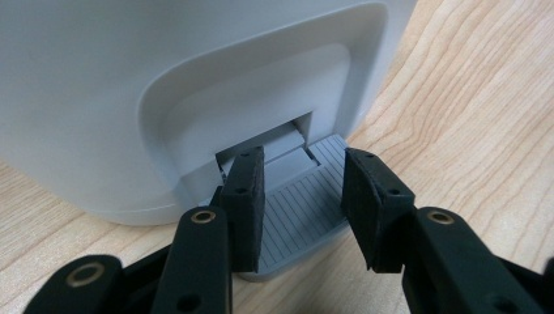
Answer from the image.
- Tell me the distance from the viewpoint to the point at (x=148, y=72). I need it in meters. Return JSON.
- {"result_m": 0.056}
- Depth estimate for the grey ribbed pedal at (x=297, y=219), please. I need it in meters. Return JSON.
- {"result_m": 0.095}
- Say which is nearer to the lens: the point at (x=378, y=191) or the point at (x=435, y=46). Return JSON.
- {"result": "point at (x=378, y=191)"}
- How much distance separates the camera from the point at (x=420, y=203)? I need it in meters. Return JSON.
- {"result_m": 0.123}
